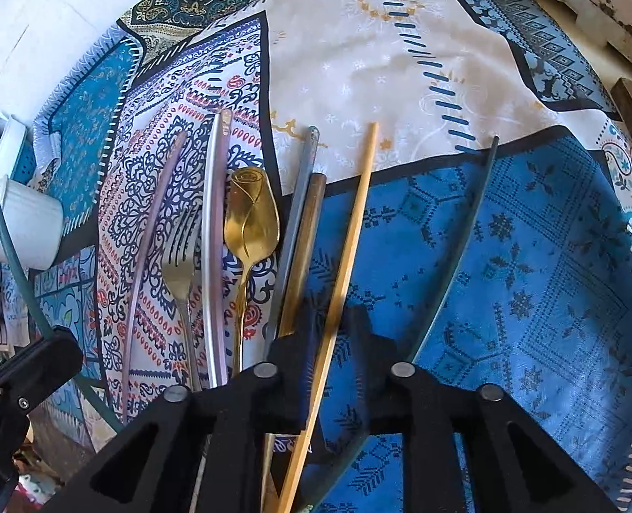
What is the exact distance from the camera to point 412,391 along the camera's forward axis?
0.071 meters

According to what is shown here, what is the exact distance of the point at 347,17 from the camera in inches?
6.40

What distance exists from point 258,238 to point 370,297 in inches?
2.39

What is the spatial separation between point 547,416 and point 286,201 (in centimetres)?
17.9

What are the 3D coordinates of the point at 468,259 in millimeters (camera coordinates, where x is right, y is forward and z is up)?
(69, 119, -2)

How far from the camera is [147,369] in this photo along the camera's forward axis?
0.523 feet

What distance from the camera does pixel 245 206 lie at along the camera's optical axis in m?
0.137

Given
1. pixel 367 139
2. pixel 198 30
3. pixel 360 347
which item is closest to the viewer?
pixel 360 347

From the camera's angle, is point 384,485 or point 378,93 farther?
point 378,93

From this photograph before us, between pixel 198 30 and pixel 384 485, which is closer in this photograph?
pixel 384 485

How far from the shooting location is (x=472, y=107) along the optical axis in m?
0.126

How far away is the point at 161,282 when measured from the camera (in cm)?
16.6

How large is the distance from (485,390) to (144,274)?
19.7 cm

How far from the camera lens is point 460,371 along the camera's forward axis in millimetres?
111

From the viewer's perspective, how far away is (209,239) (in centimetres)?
15.0

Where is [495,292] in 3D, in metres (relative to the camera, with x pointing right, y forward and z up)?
(0.081, 0.112, -0.017)

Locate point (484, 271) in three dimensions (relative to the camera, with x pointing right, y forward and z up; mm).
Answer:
(76, 115, -8)

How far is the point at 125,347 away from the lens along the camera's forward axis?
0.168 m

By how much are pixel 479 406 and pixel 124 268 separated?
0.725 feet

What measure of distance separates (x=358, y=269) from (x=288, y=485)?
118mm

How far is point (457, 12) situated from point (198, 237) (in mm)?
249

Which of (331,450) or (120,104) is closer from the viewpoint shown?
(331,450)

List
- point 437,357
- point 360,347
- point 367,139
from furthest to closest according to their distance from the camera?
point 367,139
point 437,357
point 360,347
